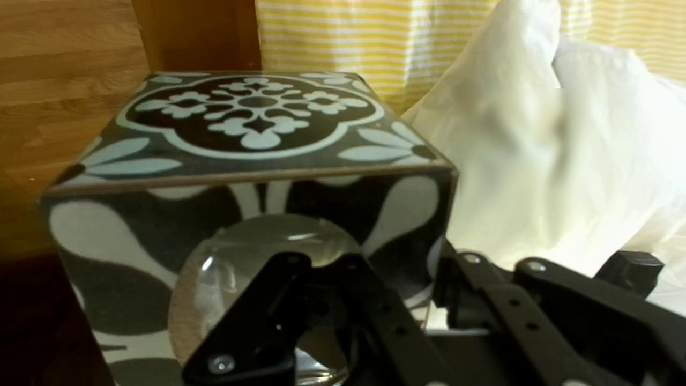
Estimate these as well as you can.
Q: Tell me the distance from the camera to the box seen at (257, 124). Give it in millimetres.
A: 147 millimetres
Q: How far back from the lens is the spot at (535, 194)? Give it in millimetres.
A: 265 millimetres
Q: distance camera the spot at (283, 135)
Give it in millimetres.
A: 138 millimetres
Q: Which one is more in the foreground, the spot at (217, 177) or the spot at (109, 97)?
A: The spot at (217, 177)
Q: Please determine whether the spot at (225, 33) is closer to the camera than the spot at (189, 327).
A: No
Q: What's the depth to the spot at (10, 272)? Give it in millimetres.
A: 1205 millimetres
